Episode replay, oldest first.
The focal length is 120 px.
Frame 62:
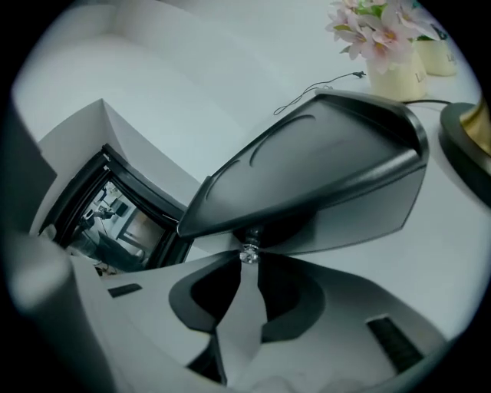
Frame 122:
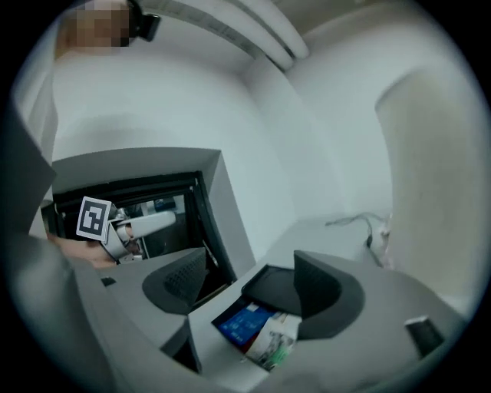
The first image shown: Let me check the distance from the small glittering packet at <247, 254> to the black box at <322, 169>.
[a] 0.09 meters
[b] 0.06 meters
a
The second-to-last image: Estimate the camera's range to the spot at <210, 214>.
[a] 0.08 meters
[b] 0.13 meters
b
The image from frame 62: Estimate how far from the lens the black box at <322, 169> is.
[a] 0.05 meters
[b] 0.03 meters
a
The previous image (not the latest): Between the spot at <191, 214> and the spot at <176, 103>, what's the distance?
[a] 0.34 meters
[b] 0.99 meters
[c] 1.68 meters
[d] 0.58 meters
d
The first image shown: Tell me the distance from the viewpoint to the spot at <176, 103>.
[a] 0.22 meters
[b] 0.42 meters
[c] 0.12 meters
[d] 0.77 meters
b
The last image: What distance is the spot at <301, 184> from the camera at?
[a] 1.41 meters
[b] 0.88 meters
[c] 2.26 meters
b
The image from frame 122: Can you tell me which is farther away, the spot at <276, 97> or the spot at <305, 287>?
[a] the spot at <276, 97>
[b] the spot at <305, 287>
a
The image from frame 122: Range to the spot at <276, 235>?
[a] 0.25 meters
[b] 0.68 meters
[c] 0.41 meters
b
